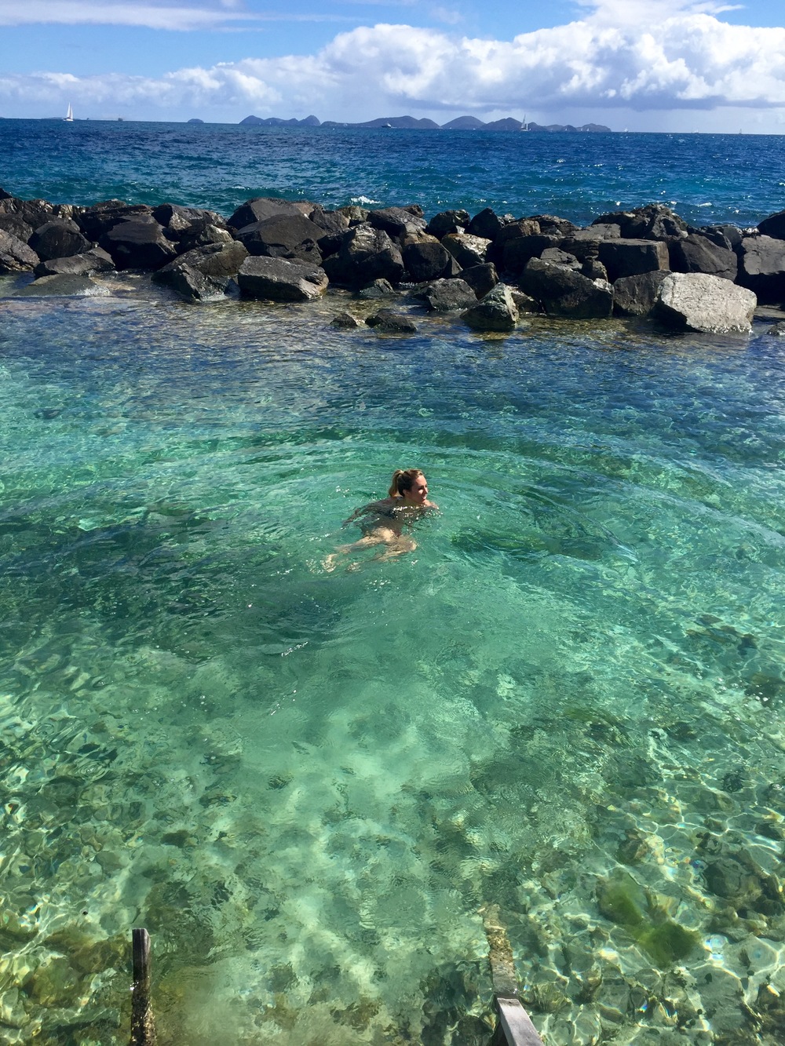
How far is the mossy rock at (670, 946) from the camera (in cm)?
423.8
